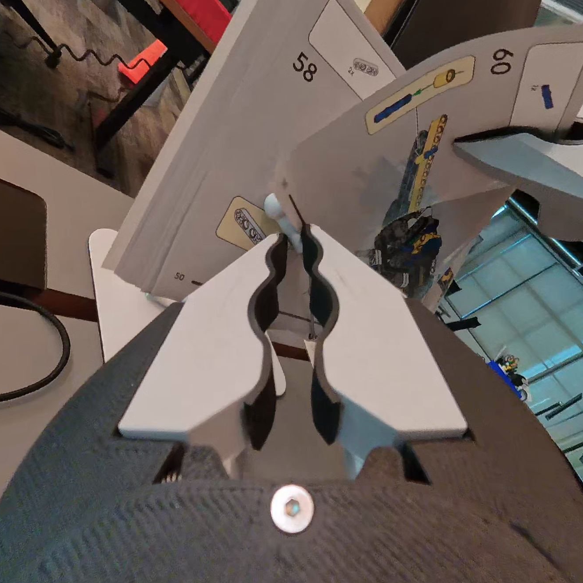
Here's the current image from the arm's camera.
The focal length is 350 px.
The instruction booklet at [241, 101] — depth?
Approx. 119 millimetres
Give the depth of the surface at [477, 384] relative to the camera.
Approx. 73 millimetres
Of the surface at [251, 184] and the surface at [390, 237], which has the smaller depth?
The surface at [251, 184]
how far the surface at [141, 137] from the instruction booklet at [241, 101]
Approx. 2392 millimetres
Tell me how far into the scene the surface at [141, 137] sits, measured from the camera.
Approx. 2150 millimetres
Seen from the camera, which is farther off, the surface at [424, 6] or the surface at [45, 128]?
The surface at [45, 128]
